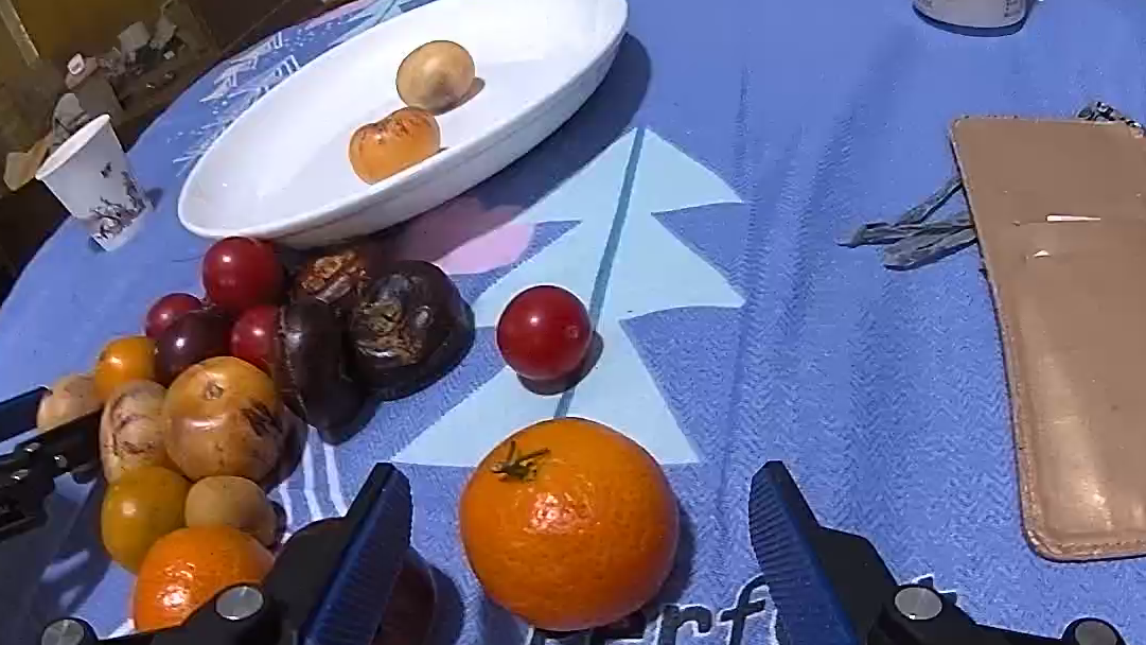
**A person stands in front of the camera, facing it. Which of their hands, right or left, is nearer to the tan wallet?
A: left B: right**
A

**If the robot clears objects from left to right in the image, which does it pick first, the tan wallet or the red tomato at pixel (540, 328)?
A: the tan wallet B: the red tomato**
B

